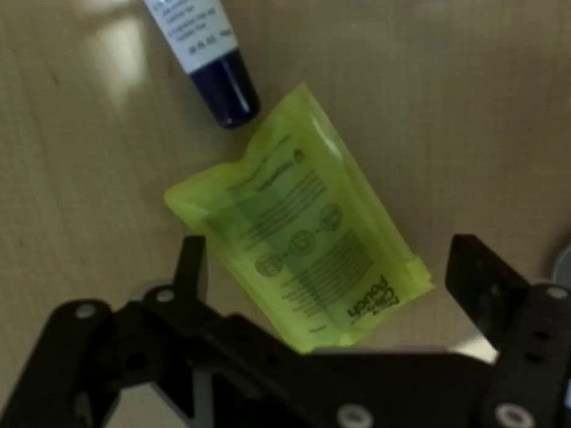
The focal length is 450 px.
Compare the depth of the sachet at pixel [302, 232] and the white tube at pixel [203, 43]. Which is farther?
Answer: sachet
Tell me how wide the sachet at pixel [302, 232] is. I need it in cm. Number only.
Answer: 8.2
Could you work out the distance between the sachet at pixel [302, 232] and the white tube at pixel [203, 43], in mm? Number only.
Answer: 71
